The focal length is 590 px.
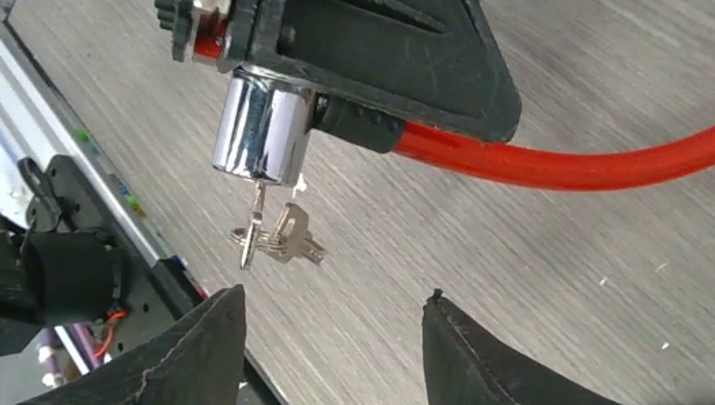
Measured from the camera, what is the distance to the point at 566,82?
26.3cm

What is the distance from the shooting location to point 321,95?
16.0cm

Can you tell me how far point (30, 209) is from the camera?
17.85 inches

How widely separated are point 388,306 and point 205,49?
19.2cm

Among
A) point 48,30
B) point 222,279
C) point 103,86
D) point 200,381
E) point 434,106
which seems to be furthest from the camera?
point 48,30

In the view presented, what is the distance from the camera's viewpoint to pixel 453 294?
287 mm

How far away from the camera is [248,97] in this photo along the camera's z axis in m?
0.155

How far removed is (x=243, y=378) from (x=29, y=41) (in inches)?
13.10

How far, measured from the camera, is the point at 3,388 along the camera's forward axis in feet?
1.601

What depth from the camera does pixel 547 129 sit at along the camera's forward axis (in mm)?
267

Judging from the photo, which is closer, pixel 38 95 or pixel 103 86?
pixel 103 86

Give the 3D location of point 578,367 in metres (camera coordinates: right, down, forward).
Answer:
(0.097, 0.073, 0.256)

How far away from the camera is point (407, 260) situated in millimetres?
300

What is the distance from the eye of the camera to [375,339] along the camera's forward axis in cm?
30.8

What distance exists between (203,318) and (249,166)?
5.0 centimetres

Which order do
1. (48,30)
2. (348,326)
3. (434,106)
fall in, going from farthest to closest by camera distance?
(48,30), (348,326), (434,106)

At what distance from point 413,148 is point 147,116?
0.915 feet

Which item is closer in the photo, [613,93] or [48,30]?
[613,93]

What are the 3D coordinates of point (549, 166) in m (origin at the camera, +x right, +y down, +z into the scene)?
(0.062, -0.011, 0.192)

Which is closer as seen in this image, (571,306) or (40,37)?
(571,306)

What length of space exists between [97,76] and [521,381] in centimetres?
42.1

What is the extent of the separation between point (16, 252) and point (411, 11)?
0.290 meters

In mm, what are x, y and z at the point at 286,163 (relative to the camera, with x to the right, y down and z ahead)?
(-19, -10, 158)
